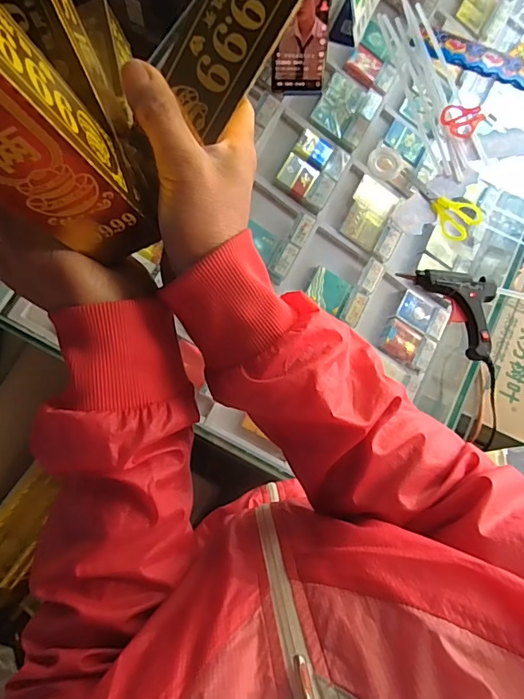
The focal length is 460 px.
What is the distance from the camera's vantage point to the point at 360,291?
0.740m

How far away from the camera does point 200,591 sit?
0.266 m

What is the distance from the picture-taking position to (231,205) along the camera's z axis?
24.6 cm

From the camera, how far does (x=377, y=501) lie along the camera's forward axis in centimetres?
27.4

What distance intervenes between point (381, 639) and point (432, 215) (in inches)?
21.16

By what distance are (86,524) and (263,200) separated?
56.7 cm

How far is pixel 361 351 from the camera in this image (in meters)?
0.303

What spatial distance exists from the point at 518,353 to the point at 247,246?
714 mm

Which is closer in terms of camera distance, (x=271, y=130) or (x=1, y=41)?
(x=1, y=41)

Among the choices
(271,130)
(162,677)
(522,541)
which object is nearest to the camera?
(162,677)

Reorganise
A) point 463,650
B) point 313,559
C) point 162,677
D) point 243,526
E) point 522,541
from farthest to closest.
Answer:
point 243,526, point 313,559, point 522,541, point 162,677, point 463,650

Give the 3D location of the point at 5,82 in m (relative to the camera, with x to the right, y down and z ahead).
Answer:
(-0.082, -0.086, 0.148)

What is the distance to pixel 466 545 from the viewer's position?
0.800ft

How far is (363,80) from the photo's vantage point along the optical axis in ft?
2.558

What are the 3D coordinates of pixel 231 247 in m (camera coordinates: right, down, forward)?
(-0.016, -0.054, 0.242)

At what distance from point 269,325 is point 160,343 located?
6.6 cm

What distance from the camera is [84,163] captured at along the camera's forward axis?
19.0 cm

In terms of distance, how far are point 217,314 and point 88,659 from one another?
203 millimetres

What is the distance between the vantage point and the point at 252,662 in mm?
212

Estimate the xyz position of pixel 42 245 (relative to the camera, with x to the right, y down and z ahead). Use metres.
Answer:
(-0.113, -0.054, 0.237)

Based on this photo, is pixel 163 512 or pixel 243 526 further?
pixel 243 526

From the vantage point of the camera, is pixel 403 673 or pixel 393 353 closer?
pixel 403 673

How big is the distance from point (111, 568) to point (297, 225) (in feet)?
1.876
